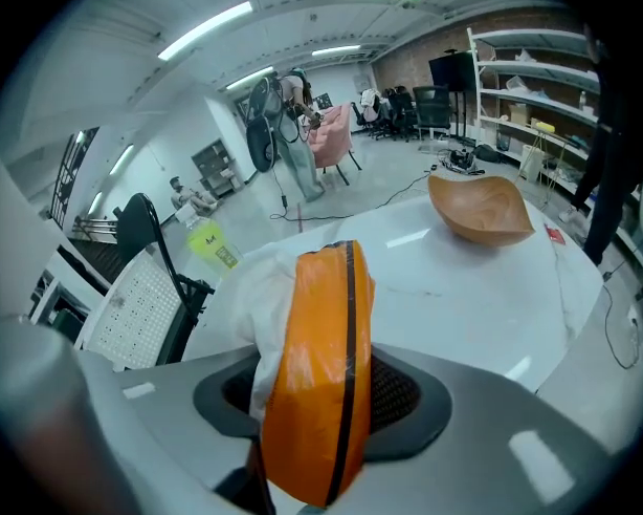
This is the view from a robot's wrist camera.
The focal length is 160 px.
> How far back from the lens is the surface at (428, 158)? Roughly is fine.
6 feet
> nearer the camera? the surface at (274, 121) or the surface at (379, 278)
the surface at (379, 278)
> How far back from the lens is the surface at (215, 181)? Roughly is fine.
11 feet
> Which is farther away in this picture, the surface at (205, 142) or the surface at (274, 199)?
the surface at (205, 142)
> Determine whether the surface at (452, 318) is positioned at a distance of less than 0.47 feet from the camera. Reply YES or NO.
NO
